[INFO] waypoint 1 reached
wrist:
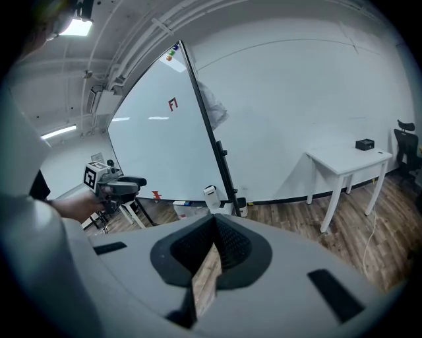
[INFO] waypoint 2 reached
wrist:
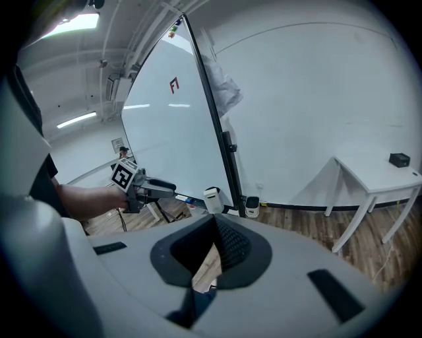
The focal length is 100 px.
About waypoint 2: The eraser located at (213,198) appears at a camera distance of 39.3 cm.
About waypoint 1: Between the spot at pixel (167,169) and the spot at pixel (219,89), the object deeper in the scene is the spot at pixel (219,89).
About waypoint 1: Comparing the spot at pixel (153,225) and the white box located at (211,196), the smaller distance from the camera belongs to the white box located at (211,196).
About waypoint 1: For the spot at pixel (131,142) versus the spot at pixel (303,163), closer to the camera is the spot at pixel (131,142).
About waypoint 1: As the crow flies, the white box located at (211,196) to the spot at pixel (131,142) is 78.0 cm.
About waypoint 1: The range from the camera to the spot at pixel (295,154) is 102.1 cm.
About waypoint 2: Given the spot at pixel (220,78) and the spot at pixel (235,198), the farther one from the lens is the spot at pixel (235,198).
